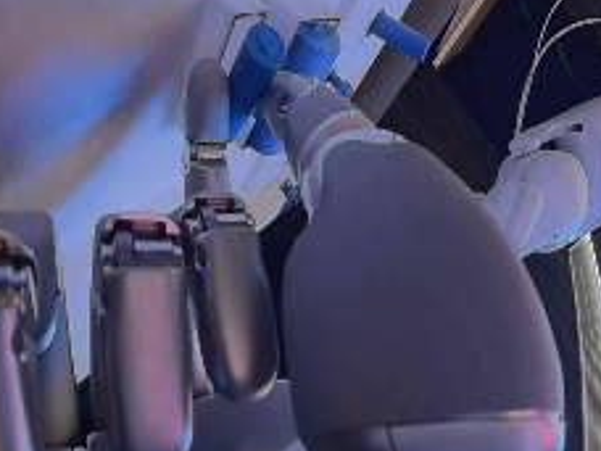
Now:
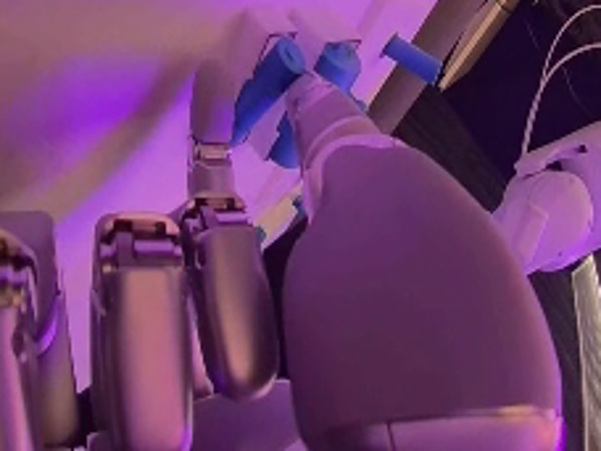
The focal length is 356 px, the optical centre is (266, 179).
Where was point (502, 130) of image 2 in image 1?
[495, 107]
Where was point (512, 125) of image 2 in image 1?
[506, 101]
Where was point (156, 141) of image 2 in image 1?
[133, 133]
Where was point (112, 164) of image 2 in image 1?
[87, 161]
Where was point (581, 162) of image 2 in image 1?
[576, 140]
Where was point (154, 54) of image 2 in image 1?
[123, 44]
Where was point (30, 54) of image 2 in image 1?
out of view
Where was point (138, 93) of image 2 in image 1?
[109, 86]
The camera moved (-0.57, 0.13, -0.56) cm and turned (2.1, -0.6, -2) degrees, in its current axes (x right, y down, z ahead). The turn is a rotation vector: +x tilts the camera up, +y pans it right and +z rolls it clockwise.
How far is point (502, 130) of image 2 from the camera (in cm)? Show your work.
In image 1: (495, 107)
Lens distortion: too large to triangulate
Depth by eye ≈ 198.0 cm
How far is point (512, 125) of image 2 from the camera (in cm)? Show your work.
In image 1: (506, 101)
Lens distortion: too large to triangulate
Depth by eye ≈ 194.1 cm
